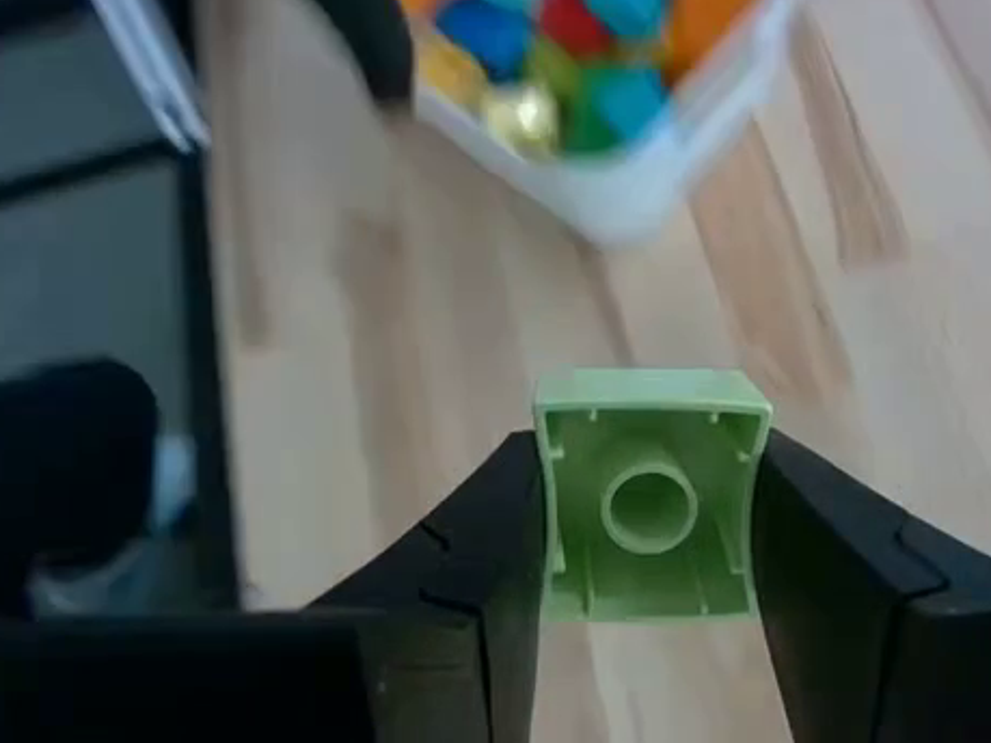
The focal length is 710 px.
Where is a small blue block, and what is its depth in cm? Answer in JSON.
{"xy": [489, 29], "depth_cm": 32.4}
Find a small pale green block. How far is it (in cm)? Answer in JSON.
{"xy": [650, 433], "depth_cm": 9.6}
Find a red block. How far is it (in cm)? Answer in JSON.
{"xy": [571, 22], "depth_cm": 30.5}
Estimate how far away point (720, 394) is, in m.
0.095
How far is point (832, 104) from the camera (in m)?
0.331
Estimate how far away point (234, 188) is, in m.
0.362
